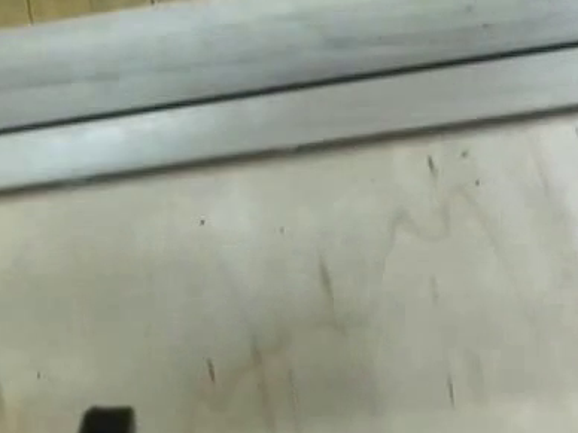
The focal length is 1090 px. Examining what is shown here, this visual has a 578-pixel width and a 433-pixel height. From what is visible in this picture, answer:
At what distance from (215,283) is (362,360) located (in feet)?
0.171

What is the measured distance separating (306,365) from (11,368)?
9.5cm

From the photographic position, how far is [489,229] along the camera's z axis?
0.333m

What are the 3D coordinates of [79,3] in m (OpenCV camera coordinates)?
(-0.196, -0.197, 1.027)

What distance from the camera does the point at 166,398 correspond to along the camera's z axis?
342 mm

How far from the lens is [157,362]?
0.341 metres

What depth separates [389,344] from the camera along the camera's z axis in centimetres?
33.8

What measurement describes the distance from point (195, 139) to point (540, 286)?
0.152m

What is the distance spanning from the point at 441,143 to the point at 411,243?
31mm

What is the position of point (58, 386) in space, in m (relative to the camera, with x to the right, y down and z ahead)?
(-0.074, 0.055, 0.343)

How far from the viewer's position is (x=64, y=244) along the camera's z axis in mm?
338

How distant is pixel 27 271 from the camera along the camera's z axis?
13.36 inches

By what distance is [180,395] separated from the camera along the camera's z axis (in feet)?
1.121

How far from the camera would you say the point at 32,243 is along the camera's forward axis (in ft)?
1.111

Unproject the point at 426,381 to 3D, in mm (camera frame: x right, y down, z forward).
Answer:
(43, 52, 339)

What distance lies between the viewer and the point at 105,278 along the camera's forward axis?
33.9 cm

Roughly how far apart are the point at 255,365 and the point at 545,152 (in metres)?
0.109
